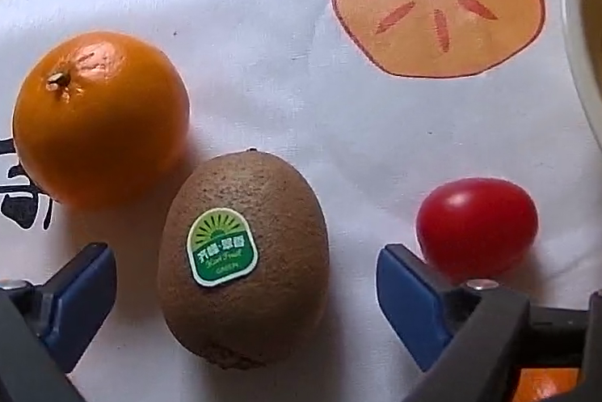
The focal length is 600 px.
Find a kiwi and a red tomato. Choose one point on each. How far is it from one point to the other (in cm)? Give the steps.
Kiwi: pixel (243, 259), depth ~ 15.3 cm
Red tomato: pixel (476, 228), depth ~ 15.4 cm
Gap across the image ~ 6.4 cm
Depth gap = 15.4 - 15.3 = 0.1 cm
Straight-line distance = sqrt(gap across the image**2 + depth gap**2) = sqrt(6.4**2 + 0.1**2) = 6.4 cm
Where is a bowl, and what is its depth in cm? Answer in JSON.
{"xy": [589, 69], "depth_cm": 15.1}
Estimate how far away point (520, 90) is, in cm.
19.1
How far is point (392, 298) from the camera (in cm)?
12.2
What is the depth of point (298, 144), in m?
0.206
